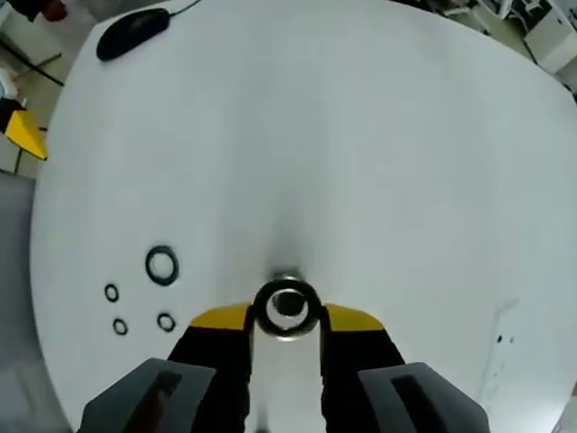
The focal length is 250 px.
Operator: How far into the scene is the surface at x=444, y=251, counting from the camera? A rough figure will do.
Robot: 8 in
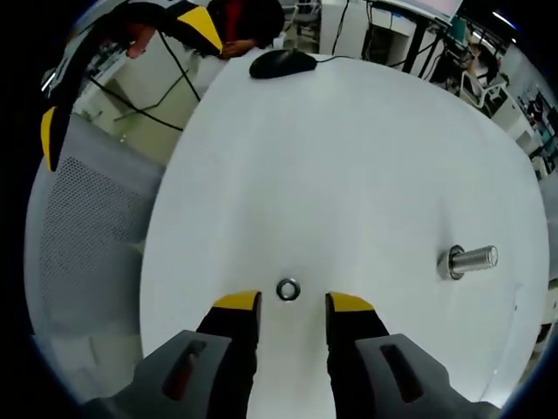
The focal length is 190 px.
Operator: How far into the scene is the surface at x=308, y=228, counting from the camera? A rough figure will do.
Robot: 6 in
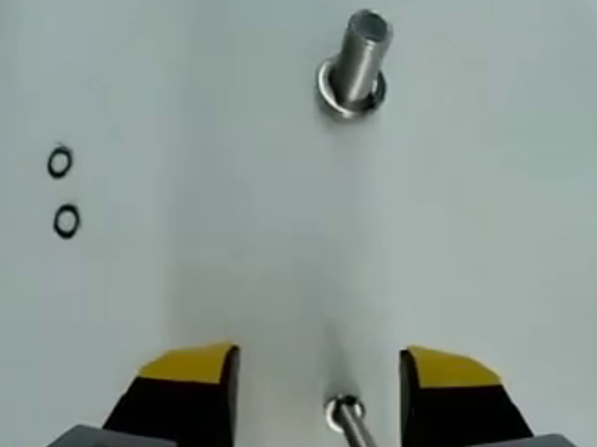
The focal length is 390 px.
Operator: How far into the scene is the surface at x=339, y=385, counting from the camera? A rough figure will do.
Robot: 7 in
